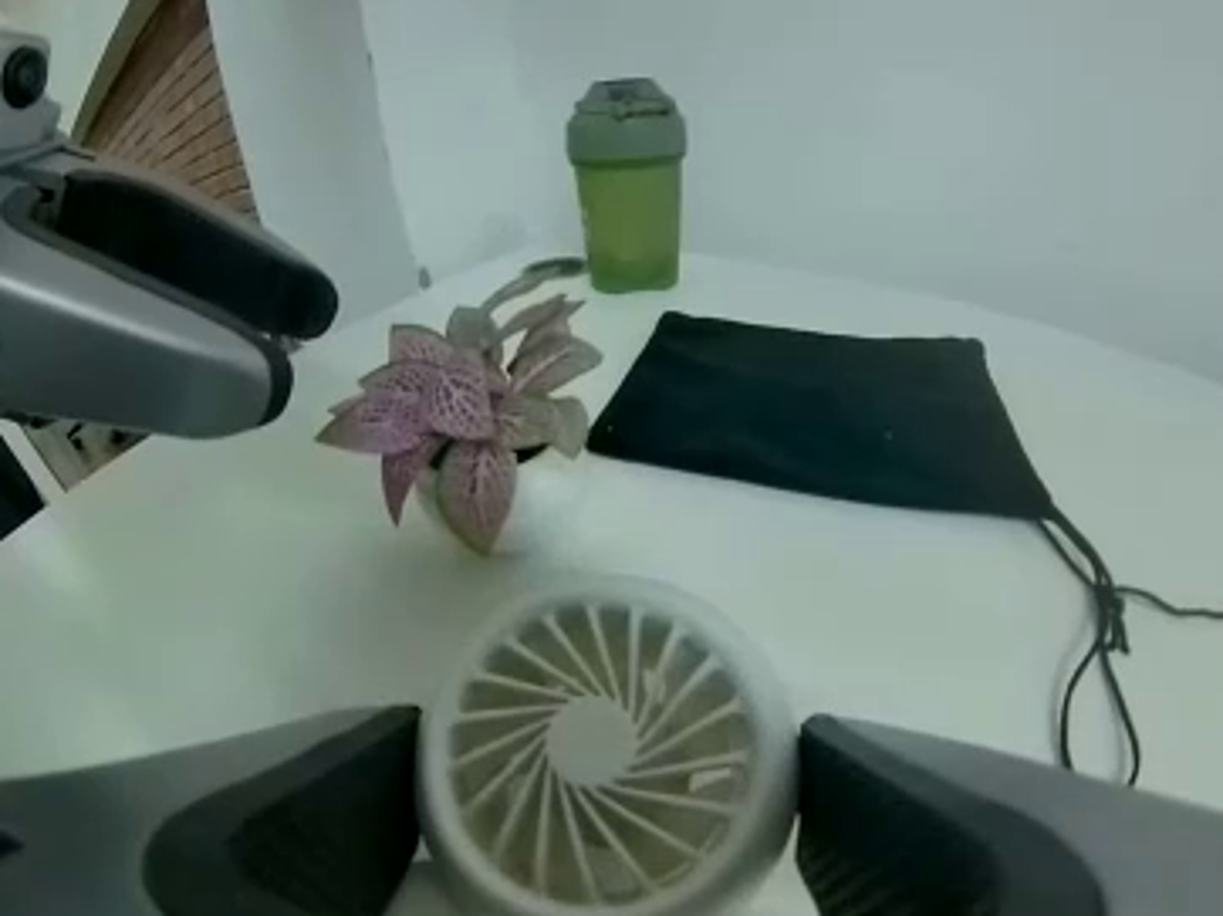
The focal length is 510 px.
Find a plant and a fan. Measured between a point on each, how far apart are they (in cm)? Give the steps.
Plant: at (454, 403), depth ≈ 13.8 cm
Fan: at (609, 735), depth ≈ 7.6 cm
Offset in the image plane ≈ 7.6 cm
Depth offset = 13.8 − 7.6 = 6.2 cm
Straight-line distance = √(offset in the image plane² + depth offset²) = √(7.6² + 6.2²) = 9.8 cm
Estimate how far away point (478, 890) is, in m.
0.062
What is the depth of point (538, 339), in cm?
15.1
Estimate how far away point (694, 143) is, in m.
0.468
